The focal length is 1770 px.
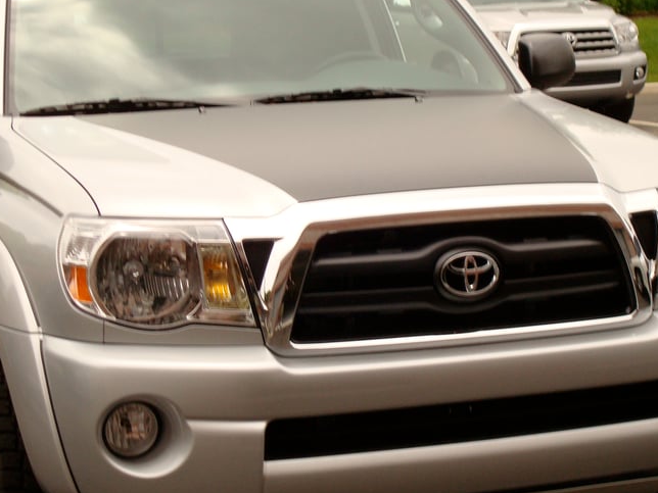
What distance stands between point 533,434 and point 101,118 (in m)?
1.57

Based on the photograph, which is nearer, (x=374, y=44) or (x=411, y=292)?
(x=411, y=292)

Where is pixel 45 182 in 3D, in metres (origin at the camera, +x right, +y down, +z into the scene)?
(-0.67, -0.15, 4.20)

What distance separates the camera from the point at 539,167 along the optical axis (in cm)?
418

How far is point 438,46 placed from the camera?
18.5 feet

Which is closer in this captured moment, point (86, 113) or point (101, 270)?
point (101, 270)

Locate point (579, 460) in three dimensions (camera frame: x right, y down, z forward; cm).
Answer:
(57, 49, 401)

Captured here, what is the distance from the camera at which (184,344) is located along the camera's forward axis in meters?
3.87

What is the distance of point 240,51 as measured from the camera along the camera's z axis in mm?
5274

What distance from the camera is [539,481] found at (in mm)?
3984

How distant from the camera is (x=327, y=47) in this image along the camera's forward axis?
5392 millimetres

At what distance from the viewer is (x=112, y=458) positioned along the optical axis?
3826 millimetres

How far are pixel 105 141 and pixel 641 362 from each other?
1.47 m

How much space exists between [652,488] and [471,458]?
0.53m

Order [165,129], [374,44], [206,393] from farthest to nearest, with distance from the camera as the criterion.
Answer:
[374,44]
[165,129]
[206,393]

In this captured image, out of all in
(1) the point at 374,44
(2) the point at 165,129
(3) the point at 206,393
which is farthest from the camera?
(1) the point at 374,44

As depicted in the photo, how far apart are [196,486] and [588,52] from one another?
14.5m

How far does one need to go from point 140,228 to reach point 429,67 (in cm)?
183

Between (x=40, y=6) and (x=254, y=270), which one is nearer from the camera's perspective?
(x=254, y=270)

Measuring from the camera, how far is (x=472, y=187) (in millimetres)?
4023

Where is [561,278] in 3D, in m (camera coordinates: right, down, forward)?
(0.53, 0.07, 4.06)

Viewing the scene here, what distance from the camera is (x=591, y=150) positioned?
440 cm

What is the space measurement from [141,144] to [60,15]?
95 cm
